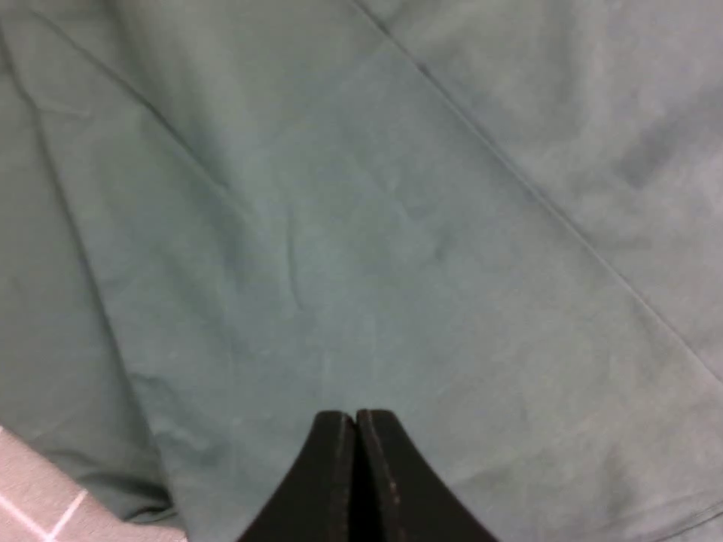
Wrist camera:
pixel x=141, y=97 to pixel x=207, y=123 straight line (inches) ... 1.3
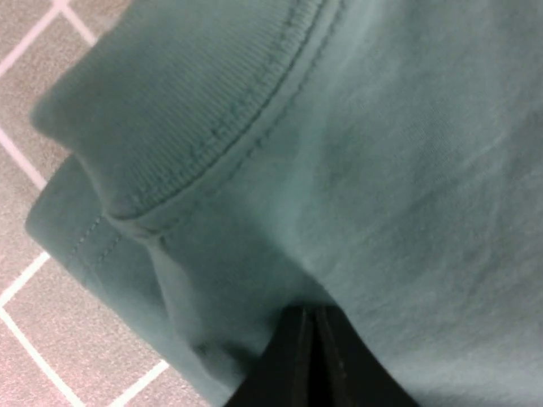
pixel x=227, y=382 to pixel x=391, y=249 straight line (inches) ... 2.0
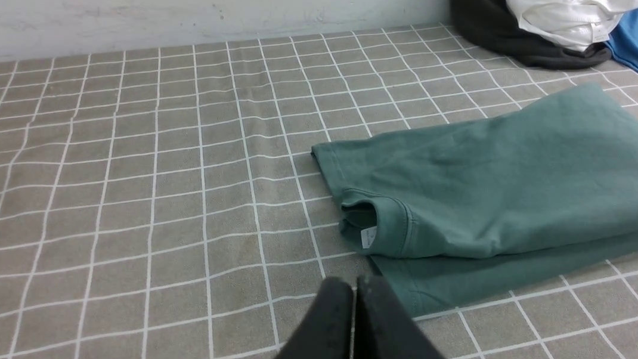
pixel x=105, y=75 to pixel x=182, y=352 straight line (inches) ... 18.6
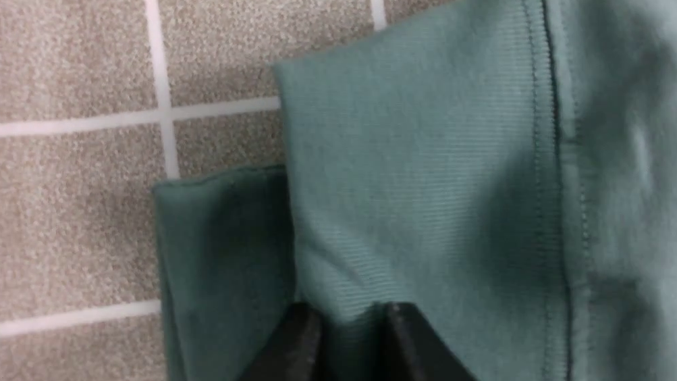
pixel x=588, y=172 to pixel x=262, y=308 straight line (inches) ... 2.7
